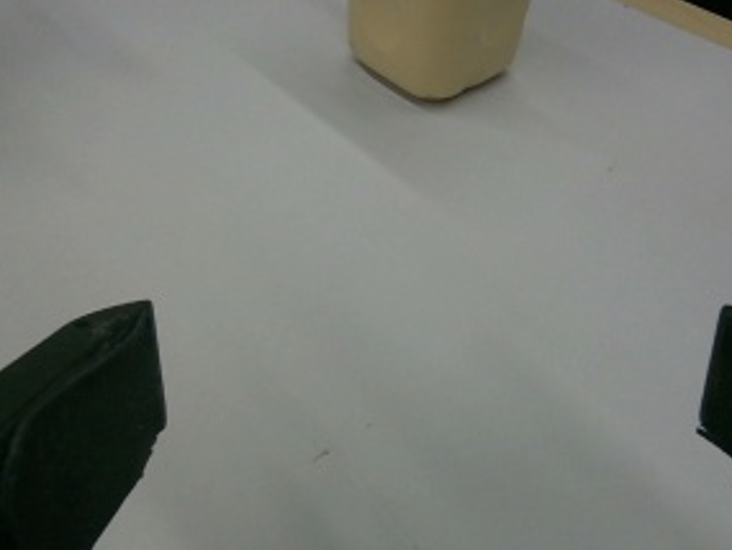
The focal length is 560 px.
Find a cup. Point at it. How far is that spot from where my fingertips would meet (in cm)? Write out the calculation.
Where the fingertips would meet: pixel (428, 319), depth ≈ 11.2 cm
Cup: pixel (437, 32), depth ≈ 27.5 cm
Ahead = object depth − fingertip depth = 27.5 − 11.2 = 16.3 cm
Right of the fingertips ≈ 1.8 cm
Down from the fingertips ≈ -13.3 cm
Straight-line distance = √(ahead² + right² + down²) = √(16.3² + 1.8² + (-13.3)²) = 21.1 cm
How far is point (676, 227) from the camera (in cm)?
26.4
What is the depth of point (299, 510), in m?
0.176
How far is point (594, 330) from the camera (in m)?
0.225
